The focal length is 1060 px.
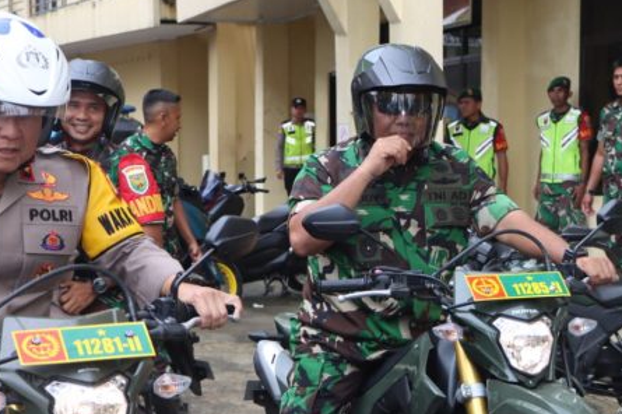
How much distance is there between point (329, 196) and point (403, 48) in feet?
1.97

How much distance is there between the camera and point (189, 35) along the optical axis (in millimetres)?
19503

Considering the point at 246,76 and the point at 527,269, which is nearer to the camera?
the point at 527,269

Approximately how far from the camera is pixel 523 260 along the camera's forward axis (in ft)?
11.6

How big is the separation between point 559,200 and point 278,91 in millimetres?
7204

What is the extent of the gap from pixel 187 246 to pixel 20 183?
579 cm

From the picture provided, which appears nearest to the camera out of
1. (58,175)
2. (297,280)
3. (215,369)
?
(58,175)

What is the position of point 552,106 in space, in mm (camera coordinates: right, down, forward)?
(2437, -1006, 10920)

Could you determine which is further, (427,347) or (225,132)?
(225,132)

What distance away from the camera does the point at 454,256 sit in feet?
11.1

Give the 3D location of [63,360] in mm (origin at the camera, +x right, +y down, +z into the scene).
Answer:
(-482, 298, 2044)

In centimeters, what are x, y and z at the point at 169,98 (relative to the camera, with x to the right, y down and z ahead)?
(-89, -68, 667)

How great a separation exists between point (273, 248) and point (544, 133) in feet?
9.13

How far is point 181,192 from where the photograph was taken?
9769mm

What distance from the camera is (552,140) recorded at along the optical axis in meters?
10.1

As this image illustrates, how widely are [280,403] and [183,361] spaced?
0.63m

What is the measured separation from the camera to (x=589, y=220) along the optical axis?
1021 centimetres

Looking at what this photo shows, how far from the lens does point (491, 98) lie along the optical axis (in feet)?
38.1

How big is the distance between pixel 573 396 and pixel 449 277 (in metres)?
0.73

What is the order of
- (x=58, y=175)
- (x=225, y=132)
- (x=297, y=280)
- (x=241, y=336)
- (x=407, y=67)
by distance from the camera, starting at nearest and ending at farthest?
(x=58, y=175)
(x=407, y=67)
(x=241, y=336)
(x=297, y=280)
(x=225, y=132)

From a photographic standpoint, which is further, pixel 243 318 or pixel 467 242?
pixel 243 318

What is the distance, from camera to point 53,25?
66.5 feet

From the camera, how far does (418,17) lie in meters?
8.30
